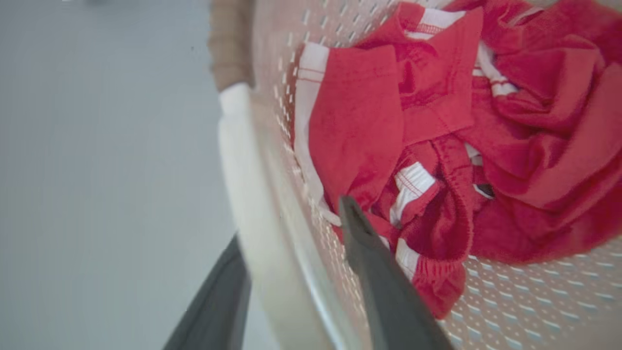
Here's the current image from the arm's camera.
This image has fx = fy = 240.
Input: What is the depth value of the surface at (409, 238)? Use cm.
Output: It's 15.4 cm away.
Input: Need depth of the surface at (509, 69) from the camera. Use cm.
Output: I'd estimate 15.2 cm.
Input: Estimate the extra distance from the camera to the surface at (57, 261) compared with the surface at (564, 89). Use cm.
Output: The surface at (57, 261) is 4.8 cm farther back.
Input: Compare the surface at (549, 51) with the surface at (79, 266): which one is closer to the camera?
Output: The surface at (549, 51) is closer to the camera.
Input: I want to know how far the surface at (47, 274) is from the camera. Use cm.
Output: Approximately 18.2 cm.
